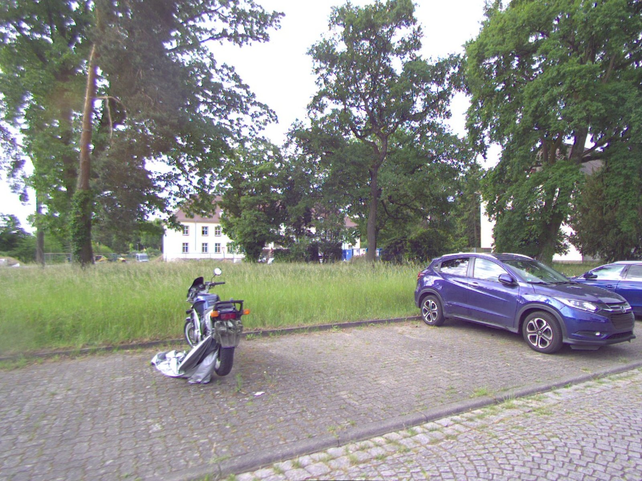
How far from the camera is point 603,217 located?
38.5m

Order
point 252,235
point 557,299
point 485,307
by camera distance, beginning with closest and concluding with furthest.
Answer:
point 557,299, point 485,307, point 252,235

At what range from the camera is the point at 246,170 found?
5438 cm

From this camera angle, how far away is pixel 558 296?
20.0ft

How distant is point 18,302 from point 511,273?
8.83 meters

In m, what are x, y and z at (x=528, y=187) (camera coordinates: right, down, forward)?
(13.31, -3.24, 24.58)

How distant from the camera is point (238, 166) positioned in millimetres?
49464

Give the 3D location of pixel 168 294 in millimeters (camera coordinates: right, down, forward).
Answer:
(-2904, 995, 7743)

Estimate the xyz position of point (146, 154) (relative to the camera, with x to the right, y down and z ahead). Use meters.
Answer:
(-8.73, -4.16, 20.40)

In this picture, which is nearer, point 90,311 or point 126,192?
point 90,311

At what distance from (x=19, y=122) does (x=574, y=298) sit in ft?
96.6

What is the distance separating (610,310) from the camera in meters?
6.10

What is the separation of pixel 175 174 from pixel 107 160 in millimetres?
8776

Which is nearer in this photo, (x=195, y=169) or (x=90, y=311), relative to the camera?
(x=90, y=311)

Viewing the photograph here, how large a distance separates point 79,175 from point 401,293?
786 inches

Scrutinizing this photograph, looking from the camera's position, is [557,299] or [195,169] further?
[195,169]

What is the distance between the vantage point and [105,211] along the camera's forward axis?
19.5 m

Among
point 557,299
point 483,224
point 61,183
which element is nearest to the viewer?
point 557,299

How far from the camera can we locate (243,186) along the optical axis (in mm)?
54655

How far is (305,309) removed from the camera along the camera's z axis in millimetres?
8784

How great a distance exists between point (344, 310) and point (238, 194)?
47622 millimetres

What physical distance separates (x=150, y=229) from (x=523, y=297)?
80.4 feet

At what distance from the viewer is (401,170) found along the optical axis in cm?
2384
